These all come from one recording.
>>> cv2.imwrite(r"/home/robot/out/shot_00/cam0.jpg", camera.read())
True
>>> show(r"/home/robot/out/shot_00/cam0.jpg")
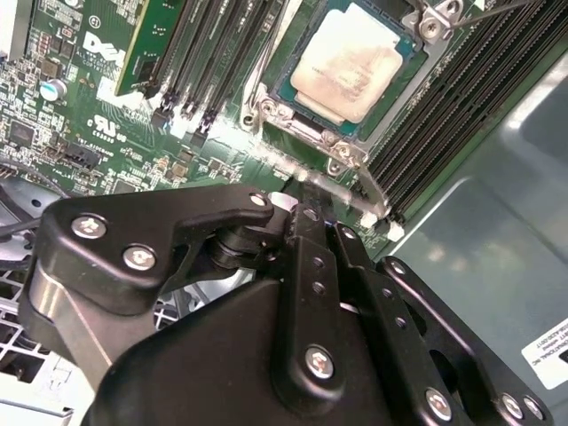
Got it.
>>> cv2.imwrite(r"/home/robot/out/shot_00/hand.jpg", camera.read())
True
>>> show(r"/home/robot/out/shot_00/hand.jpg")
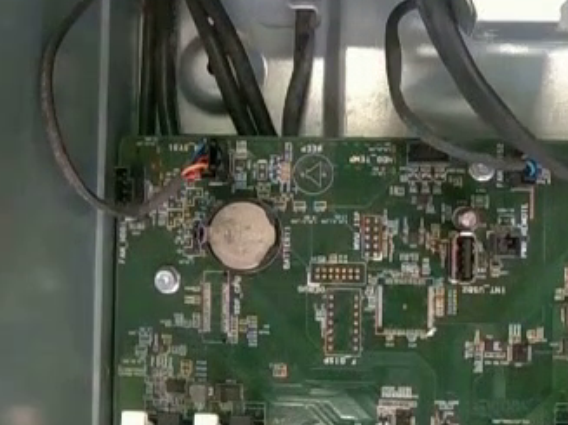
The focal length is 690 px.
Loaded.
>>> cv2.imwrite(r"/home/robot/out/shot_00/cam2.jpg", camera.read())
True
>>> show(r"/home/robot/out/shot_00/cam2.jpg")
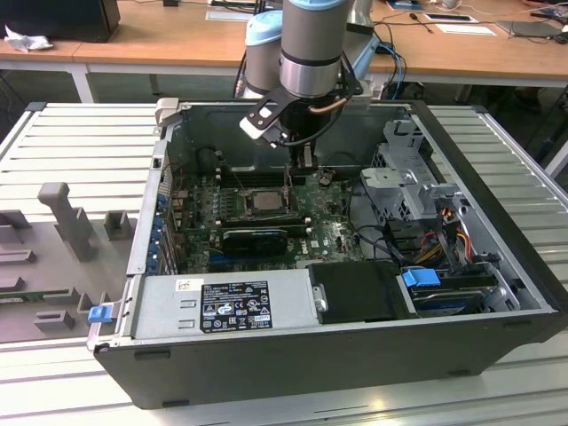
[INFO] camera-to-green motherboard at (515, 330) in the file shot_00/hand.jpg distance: 197 mm
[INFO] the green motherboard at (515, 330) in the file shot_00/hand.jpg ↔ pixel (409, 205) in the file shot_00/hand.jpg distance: 49 mm
